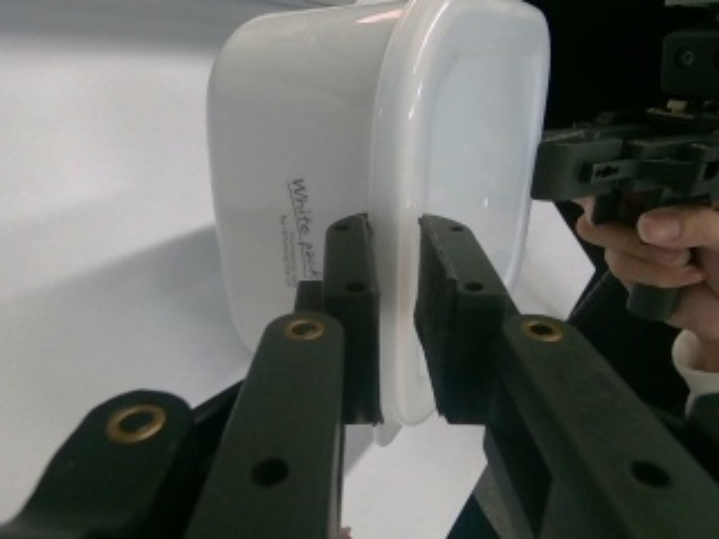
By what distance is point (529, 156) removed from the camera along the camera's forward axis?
0.634 ft

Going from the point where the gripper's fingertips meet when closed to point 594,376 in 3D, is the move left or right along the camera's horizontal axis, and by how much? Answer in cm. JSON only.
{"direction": "right", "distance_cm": 2.6}

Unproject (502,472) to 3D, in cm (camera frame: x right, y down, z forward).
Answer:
(2.3, 3.3, 7.9)

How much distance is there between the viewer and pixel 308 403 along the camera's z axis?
0.202 feet

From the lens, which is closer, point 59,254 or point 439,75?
point 439,75

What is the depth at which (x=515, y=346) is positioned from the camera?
0.071 meters

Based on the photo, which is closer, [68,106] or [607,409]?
[607,409]

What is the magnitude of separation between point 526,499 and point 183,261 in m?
0.160

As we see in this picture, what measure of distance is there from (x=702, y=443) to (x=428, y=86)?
0.282 ft

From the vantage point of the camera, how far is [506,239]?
0.208m

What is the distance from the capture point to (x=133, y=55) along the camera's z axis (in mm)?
222

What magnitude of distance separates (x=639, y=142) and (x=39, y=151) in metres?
0.232

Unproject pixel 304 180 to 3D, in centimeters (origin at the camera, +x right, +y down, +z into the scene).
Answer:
(-1.7, -2.7, 14.7)

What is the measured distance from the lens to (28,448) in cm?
13.5

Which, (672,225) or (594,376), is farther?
(672,225)

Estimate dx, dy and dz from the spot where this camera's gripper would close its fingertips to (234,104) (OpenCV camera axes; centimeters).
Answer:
(-4.5, -4.8, 4.8)

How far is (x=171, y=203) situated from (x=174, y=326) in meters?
0.055

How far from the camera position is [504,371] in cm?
7.3

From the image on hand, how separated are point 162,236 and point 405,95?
126 mm

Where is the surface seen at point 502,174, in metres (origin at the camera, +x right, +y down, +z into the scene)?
(0.056, -0.038, 0.191)

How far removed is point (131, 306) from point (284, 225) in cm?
6.3

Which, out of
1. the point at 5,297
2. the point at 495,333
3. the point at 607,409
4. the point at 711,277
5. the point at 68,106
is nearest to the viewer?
the point at 607,409

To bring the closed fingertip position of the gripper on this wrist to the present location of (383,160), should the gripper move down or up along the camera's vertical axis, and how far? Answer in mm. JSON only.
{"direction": "up", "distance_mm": 20}

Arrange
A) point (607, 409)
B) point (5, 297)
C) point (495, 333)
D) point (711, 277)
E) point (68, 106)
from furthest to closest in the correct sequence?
1. point (711, 277)
2. point (68, 106)
3. point (5, 297)
4. point (495, 333)
5. point (607, 409)

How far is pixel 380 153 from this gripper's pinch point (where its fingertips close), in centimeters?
2.2

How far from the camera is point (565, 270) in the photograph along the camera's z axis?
0.474 metres

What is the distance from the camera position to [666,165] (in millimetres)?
194
